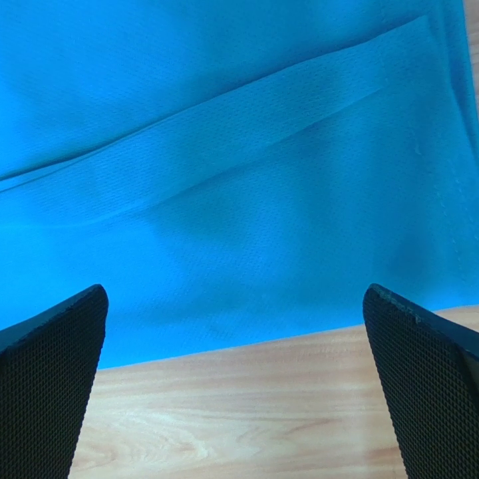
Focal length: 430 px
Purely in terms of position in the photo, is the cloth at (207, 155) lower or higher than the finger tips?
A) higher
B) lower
A) higher
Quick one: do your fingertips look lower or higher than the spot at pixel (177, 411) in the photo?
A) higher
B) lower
A) higher
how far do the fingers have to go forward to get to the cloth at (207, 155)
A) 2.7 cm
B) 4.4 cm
B) 4.4 cm
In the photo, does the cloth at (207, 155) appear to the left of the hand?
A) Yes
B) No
A) Yes
